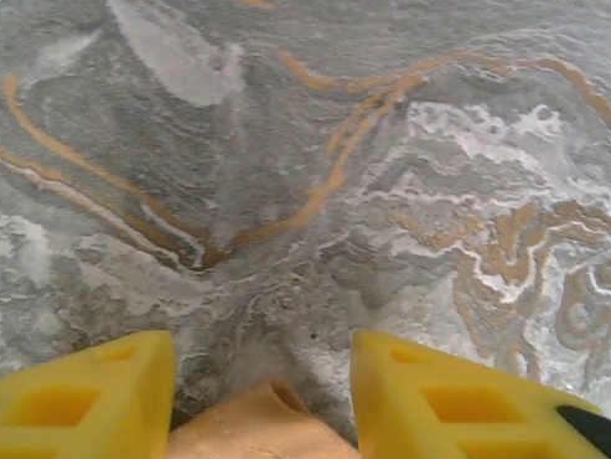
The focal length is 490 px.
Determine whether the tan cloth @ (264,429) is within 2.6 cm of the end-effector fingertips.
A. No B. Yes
B.
